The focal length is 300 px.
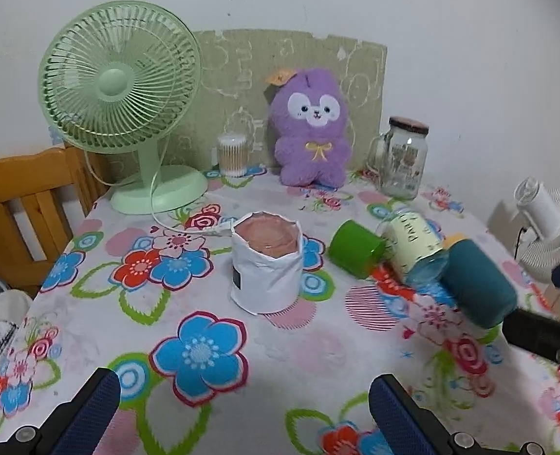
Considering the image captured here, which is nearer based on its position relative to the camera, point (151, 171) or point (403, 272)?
point (403, 272)

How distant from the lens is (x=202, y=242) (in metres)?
0.370

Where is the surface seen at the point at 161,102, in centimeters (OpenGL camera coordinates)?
(-14.1, 16.5, -33.5)

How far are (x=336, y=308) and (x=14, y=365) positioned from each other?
0.334 meters

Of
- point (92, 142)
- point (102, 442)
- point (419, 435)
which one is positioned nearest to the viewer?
point (419, 435)

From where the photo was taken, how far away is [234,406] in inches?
7.51

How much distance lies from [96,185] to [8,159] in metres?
0.243

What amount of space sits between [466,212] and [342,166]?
27.3 centimetres

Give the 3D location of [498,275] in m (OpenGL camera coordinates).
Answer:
(0.245, -0.038, -0.265)

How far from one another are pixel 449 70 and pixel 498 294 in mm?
540

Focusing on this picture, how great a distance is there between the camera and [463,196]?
2.326 ft

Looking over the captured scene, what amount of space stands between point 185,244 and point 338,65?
17.56 inches

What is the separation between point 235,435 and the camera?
17.1cm

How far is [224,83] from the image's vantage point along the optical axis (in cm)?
51.2

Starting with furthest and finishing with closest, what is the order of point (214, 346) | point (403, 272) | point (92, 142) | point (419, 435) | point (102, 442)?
point (92, 142) → point (403, 272) → point (214, 346) → point (102, 442) → point (419, 435)

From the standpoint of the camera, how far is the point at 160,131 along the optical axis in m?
0.375

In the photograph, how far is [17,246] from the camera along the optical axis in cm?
54.9

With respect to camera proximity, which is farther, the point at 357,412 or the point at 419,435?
the point at 357,412

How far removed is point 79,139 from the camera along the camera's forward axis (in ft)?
1.076

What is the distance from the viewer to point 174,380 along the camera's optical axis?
20.5 cm

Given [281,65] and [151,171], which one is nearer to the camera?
[151,171]

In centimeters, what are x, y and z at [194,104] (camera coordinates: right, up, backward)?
(-15.3, 24.2, -52.3)

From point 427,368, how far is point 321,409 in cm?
10.9
